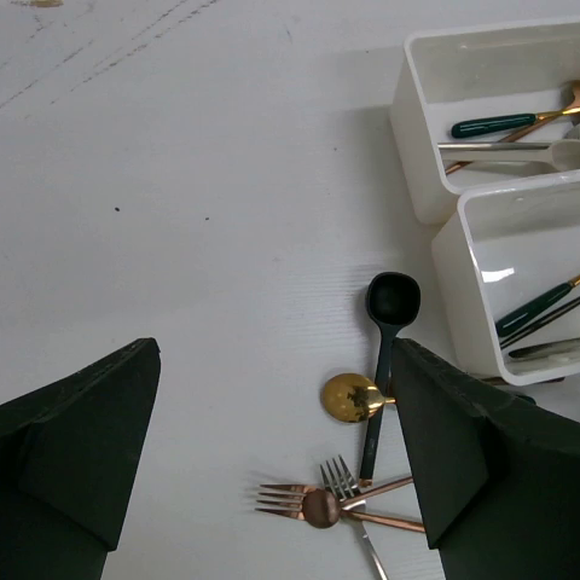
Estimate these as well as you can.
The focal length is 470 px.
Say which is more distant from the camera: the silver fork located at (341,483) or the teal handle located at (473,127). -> The teal handle
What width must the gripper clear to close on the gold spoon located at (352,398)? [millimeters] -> 44 millimeters
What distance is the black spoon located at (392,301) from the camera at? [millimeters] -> 403 millimeters
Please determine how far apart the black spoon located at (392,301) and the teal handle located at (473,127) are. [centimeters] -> 19.2 centimeters
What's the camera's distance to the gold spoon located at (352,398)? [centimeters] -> 39.1 centimeters
